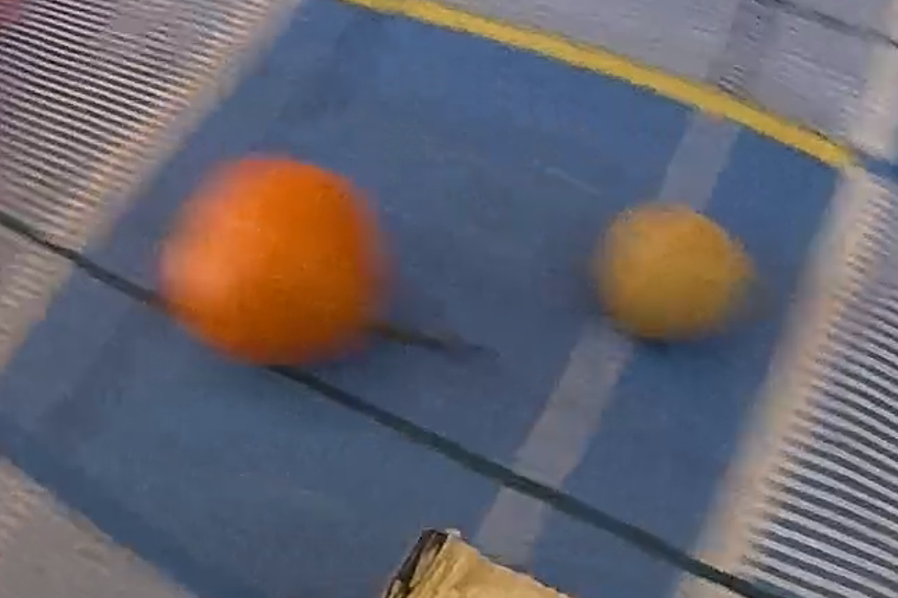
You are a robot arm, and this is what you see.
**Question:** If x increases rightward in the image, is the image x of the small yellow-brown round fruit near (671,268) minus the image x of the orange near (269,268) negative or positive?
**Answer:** positive

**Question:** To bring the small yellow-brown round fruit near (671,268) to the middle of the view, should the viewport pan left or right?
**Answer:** right

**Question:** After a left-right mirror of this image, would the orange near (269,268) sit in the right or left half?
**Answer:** right

